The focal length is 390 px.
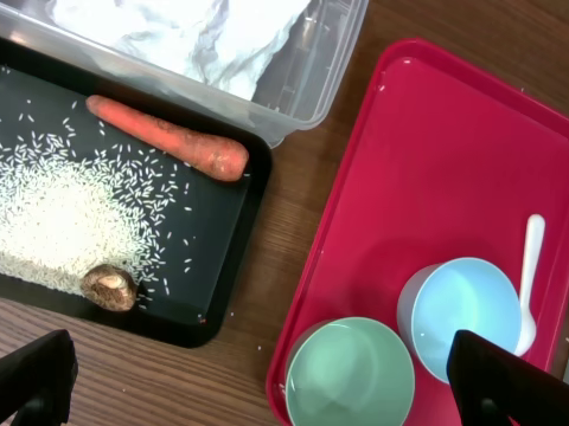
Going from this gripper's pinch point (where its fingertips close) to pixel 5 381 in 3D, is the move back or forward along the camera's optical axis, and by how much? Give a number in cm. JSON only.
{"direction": "back", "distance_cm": 2.7}

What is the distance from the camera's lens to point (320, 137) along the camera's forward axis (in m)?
0.387

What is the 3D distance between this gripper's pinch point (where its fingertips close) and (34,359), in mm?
50

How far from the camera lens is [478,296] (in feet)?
1.326

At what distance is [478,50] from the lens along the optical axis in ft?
1.450

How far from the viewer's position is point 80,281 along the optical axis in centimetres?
31.7

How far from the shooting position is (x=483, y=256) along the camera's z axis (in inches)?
16.79

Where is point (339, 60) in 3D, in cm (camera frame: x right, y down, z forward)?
(4.0, -11.1, 28.1)

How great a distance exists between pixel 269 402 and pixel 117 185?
23.8cm

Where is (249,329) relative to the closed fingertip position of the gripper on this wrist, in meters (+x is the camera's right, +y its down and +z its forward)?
(-0.027, 0.075, 0.262)

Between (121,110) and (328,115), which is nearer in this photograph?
(121,110)

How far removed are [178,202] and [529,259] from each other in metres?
0.383

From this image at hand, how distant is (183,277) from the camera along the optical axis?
13.47 inches

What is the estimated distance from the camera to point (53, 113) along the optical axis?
0.319 m

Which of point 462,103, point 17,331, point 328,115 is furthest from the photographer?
point 462,103

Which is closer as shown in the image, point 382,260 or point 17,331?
point 17,331

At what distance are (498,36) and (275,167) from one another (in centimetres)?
30.9

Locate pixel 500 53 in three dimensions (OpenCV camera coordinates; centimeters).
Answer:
(24.6, -18.2, 45.0)

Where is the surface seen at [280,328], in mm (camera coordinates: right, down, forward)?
(-5, 109, 365)

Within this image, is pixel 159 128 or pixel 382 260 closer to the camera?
pixel 159 128

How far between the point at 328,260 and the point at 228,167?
0.137 m

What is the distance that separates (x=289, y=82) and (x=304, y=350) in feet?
0.845

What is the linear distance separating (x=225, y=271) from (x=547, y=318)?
1.184ft

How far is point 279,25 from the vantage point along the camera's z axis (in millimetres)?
358

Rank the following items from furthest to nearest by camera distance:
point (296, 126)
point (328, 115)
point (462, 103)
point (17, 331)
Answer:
point (462, 103) → point (328, 115) → point (17, 331) → point (296, 126)

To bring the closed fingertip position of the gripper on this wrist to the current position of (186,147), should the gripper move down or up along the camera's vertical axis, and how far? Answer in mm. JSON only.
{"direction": "up", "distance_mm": 90}

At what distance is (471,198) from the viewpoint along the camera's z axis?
426mm
